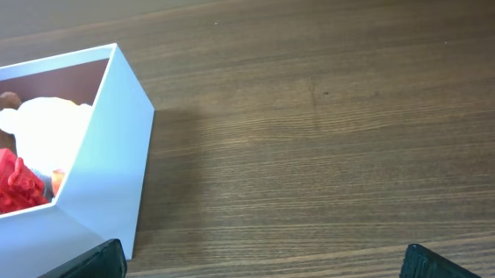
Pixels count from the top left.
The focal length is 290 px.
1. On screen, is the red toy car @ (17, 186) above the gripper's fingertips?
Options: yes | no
yes
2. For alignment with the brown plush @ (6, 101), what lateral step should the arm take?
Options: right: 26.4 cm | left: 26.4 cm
left: 26.4 cm
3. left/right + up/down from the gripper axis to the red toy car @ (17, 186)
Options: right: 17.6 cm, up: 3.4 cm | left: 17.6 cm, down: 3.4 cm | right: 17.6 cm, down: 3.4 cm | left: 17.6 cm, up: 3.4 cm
left: 17.6 cm, down: 3.4 cm
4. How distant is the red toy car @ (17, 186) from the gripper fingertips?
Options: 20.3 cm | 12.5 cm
20.3 cm
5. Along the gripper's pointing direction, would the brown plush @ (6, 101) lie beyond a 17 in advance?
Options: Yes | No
No
